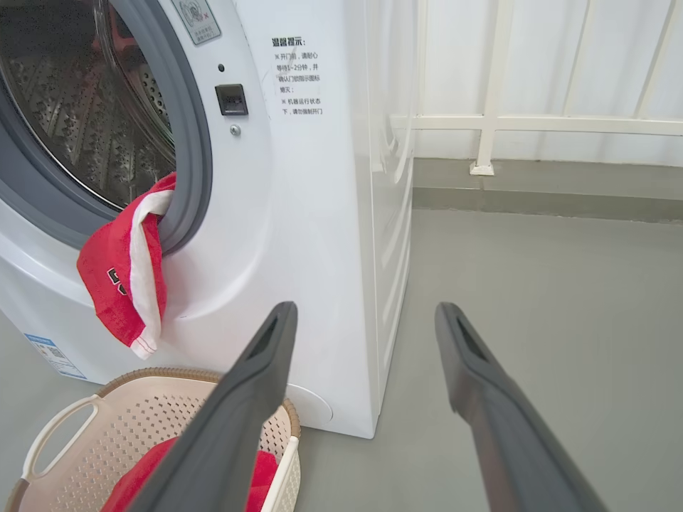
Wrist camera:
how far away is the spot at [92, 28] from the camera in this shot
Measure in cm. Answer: 63.3
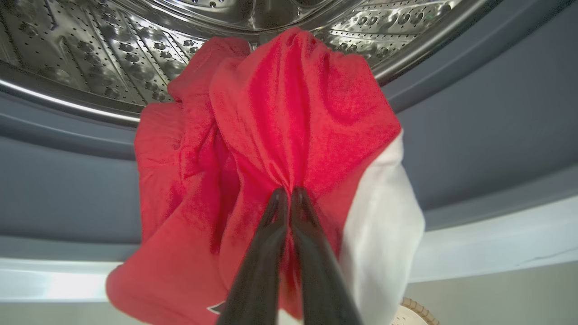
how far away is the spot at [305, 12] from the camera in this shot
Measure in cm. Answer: 34.9
